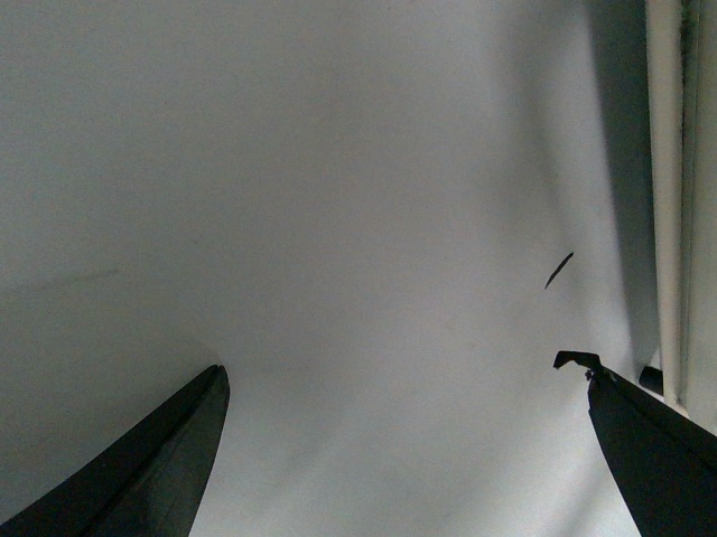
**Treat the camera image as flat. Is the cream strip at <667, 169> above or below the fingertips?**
above

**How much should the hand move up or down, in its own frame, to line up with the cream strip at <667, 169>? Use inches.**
up by 1.0 inches

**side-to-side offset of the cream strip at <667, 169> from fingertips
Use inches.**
right by 3.8 inches

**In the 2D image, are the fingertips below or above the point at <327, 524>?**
above

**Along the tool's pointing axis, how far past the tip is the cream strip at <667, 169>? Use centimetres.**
7.1 centimetres

